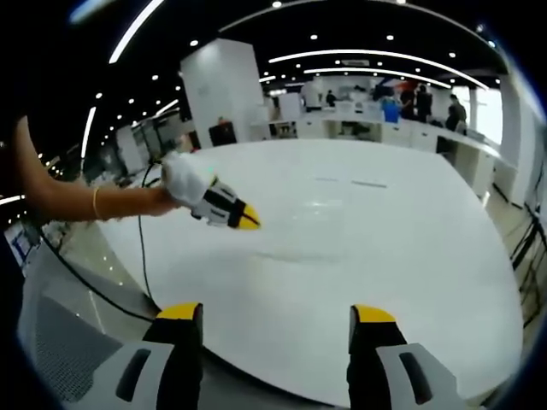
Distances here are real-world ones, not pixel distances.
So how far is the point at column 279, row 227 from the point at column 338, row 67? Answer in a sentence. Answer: The vector from the point at column 279, row 227 to the point at column 338, row 67 has a length of 5045 millimetres.
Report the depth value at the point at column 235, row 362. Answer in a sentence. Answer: Relative to the camera, the point at column 235, row 362 sits at a depth of 189 millimetres.
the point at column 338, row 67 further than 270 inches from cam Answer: No.
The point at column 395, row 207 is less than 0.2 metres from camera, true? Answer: No.
